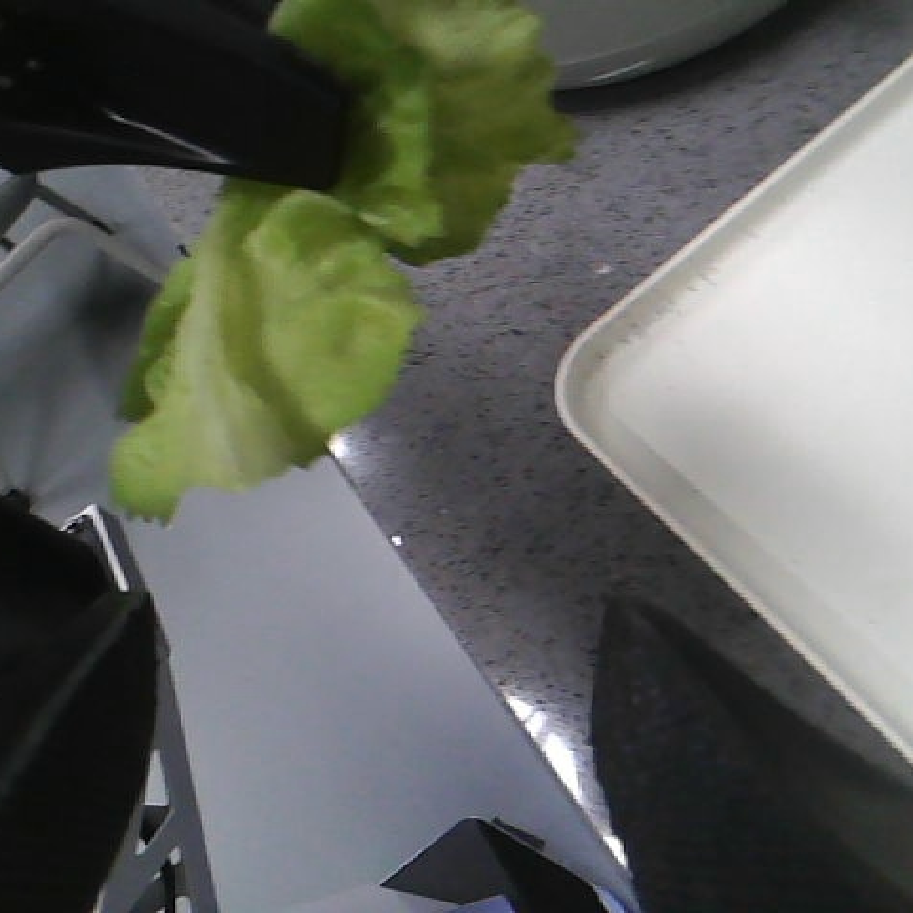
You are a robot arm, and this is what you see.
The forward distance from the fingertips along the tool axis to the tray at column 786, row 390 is 0.21 m.
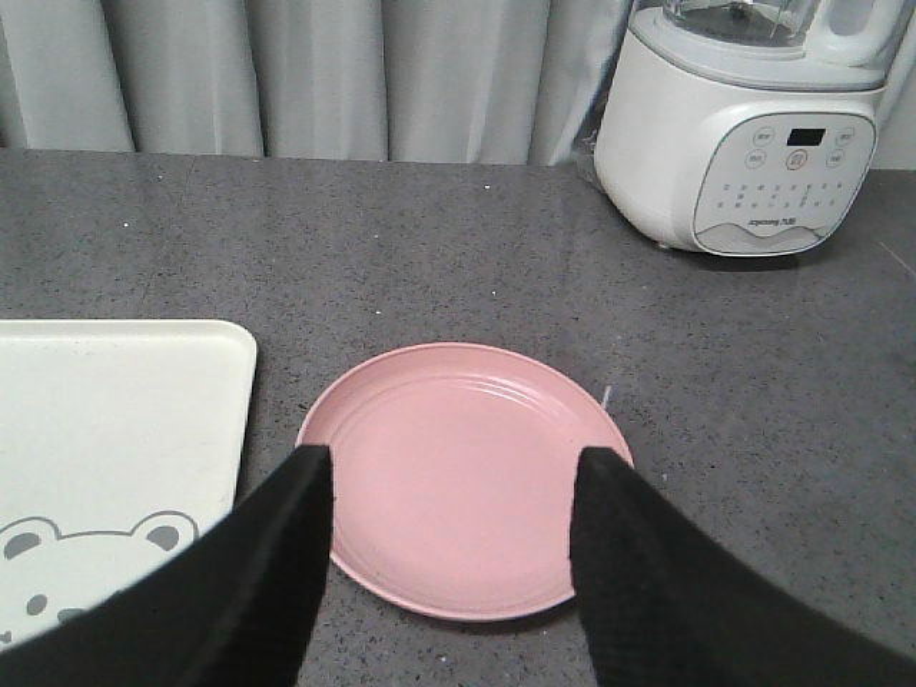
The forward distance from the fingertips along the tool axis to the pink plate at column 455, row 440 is 0.29 m.
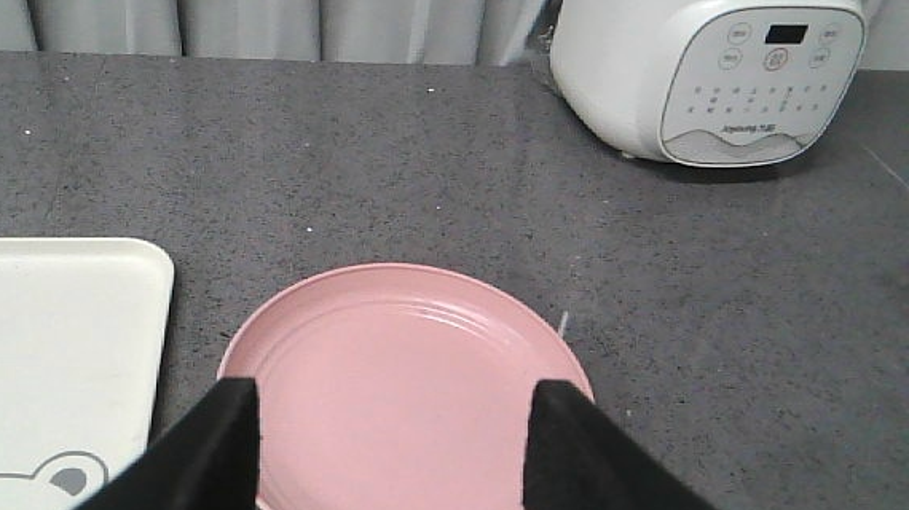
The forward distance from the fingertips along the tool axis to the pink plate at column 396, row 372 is 0.29 m.
